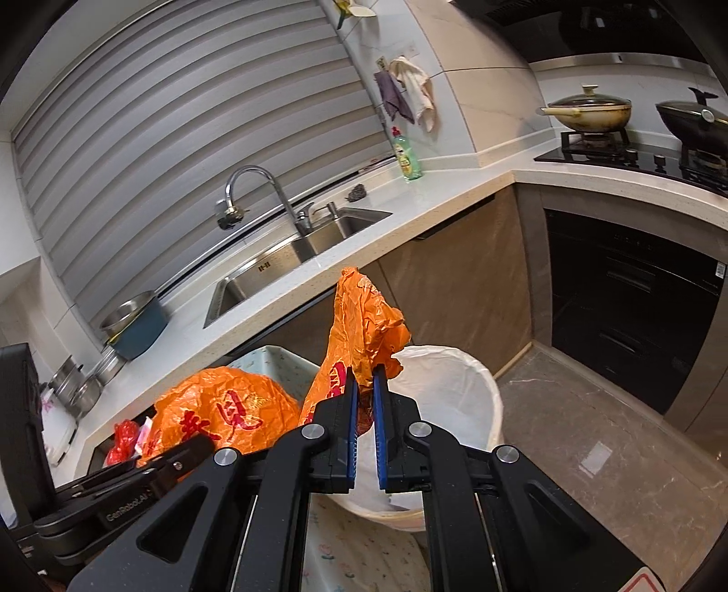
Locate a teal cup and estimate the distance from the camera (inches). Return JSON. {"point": null, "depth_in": null}
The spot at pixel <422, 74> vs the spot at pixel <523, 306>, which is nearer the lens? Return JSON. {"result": "spot at pixel <422, 74>"}
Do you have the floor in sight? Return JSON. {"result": true}
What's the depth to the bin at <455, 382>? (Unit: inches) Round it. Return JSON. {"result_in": 16}
